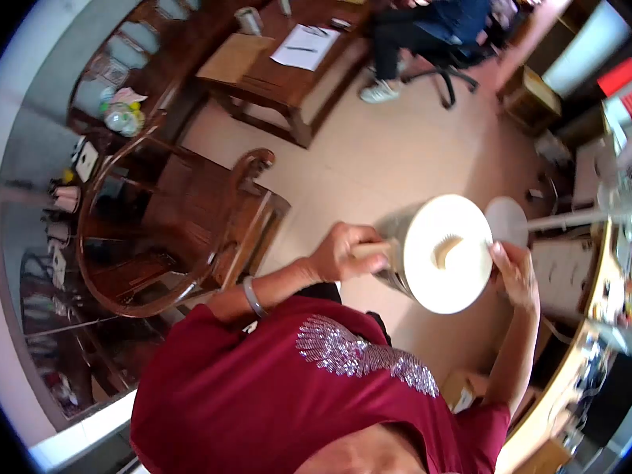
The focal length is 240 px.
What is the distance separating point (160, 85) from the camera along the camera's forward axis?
3.790 ft

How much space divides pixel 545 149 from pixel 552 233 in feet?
2.11

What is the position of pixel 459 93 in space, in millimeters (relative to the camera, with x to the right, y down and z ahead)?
(943, -954, 1188)

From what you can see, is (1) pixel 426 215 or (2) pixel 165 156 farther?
(2) pixel 165 156

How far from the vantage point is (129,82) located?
1.07m

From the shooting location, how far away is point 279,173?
131.9 cm

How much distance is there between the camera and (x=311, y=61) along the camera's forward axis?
83.7 centimetres

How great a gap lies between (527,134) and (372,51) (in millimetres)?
1219

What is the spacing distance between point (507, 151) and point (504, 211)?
1.418ft

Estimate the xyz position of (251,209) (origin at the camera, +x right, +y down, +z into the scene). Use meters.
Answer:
(-0.249, -0.106, 0.912)

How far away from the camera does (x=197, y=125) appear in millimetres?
1424

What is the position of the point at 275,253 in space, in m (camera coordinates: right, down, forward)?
(-0.218, 0.091, 1.290)

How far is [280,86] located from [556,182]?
73.76 inches

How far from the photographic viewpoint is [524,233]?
1136mm

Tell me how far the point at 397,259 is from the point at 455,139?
1383mm

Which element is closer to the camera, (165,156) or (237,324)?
(237,324)

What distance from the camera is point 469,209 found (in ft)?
0.91

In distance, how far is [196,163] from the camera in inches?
40.59

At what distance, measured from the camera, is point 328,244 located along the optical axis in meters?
0.31

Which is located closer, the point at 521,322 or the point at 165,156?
the point at 521,322

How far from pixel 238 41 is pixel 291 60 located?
36.3 cm
